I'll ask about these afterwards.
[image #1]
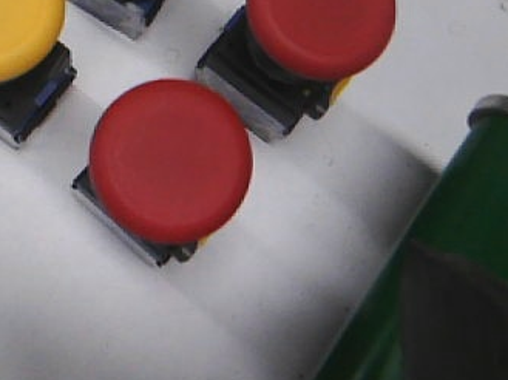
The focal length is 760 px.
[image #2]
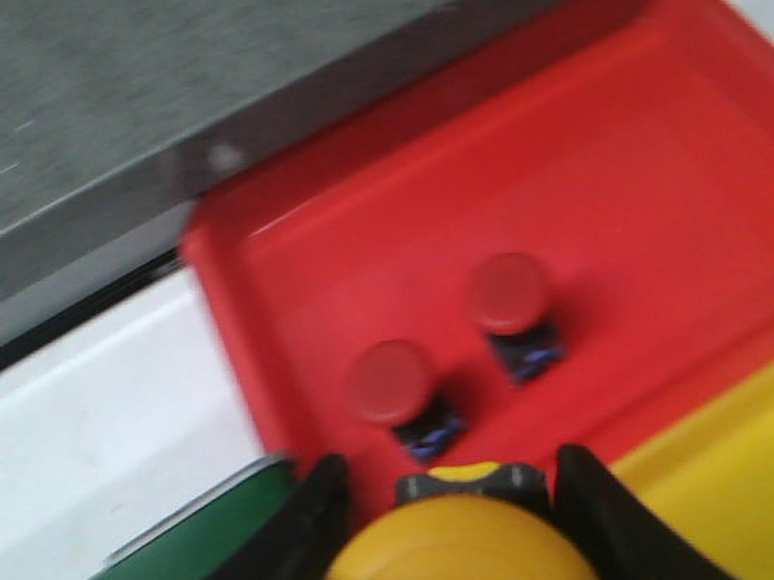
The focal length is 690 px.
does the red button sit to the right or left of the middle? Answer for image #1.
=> left
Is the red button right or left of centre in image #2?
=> right
